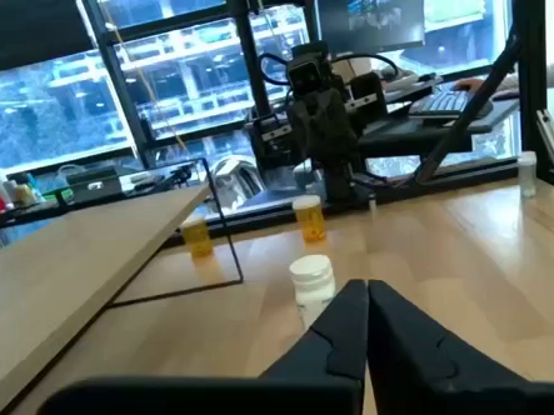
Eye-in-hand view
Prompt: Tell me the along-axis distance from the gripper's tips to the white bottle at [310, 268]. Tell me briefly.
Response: 10.3 inches ahead.

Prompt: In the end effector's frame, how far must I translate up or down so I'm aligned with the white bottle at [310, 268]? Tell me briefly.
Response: The gripper should go 4.6 inches down.

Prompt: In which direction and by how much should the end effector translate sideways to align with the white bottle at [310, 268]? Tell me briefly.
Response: Around 1.2 inches to the left.

